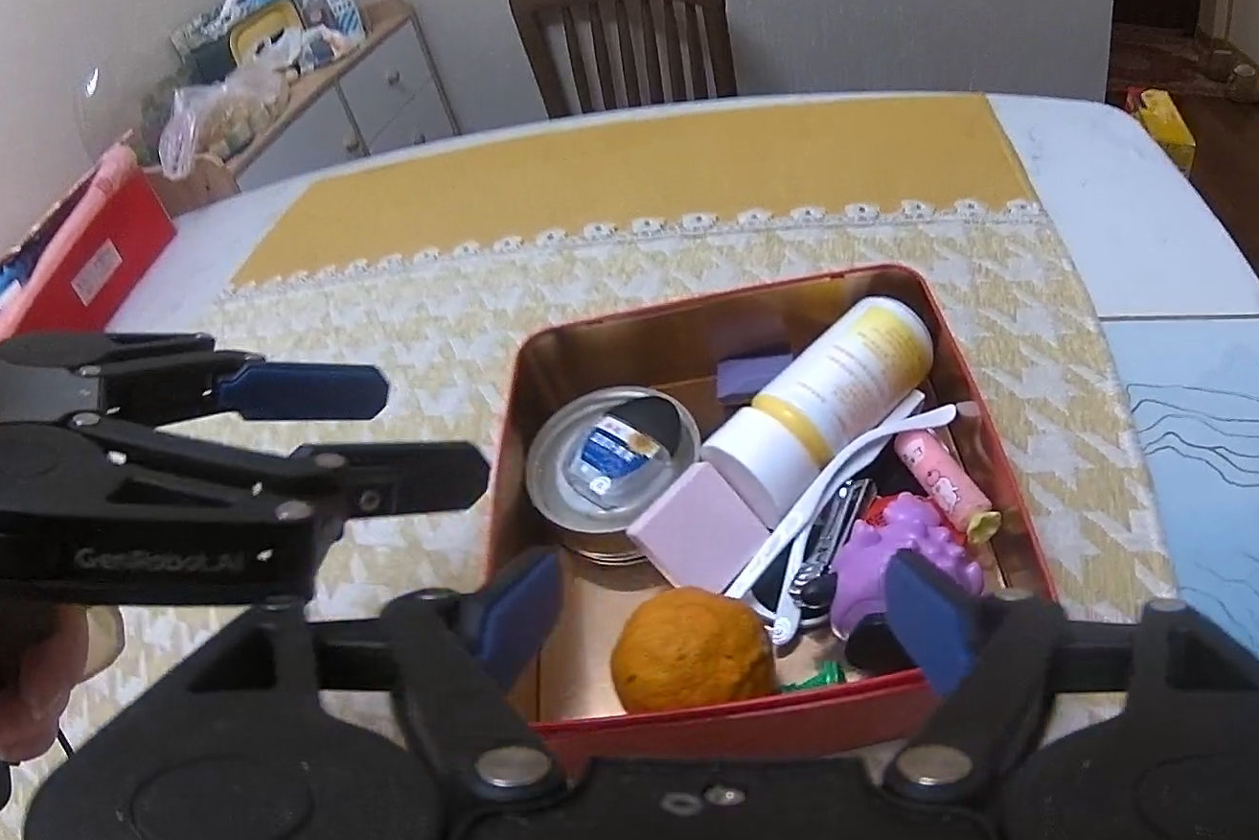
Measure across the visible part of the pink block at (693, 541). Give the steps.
True size: about 4.2 cm
Edges: (662, 573), (738, 497)
Size in pixels = sqrt((738 - 662)^2 + (573 - 497)^2) = 107 px
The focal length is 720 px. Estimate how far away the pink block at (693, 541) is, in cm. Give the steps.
Depth = focal length * true size / size in pixels = 720 * 4.2 / 107 = 28.3 cm
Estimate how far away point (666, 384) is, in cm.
34.6
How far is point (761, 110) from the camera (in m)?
0.56
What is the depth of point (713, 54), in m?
0.99
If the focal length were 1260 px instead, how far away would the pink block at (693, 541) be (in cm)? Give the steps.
Depth = focal length * true size / size in pixels = 1260 * 4.2 / 107 = 49.5 cm
